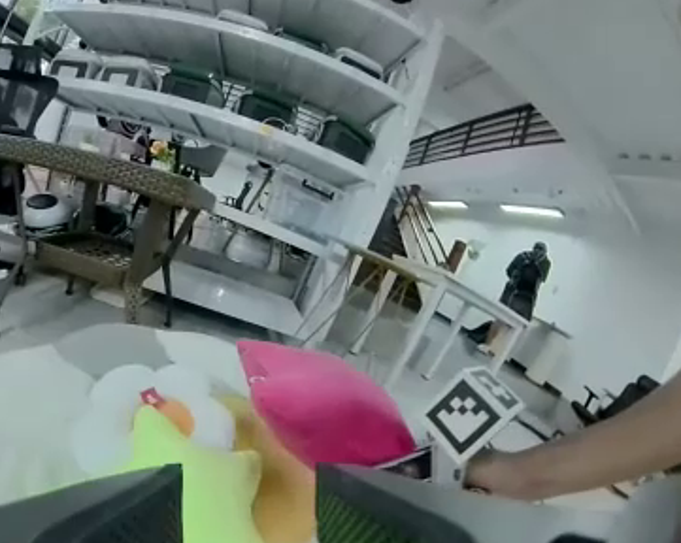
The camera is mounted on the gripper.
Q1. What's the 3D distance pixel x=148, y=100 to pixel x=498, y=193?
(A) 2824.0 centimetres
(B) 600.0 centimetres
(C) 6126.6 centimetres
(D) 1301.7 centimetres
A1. B

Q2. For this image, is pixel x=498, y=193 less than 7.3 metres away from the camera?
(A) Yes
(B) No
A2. A

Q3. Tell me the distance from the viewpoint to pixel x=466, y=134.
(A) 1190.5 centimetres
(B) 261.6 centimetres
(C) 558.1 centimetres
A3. C

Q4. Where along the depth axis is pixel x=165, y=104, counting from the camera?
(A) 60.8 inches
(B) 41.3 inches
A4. B

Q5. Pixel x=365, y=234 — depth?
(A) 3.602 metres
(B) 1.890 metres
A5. B

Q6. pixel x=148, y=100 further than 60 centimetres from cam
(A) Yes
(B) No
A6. A

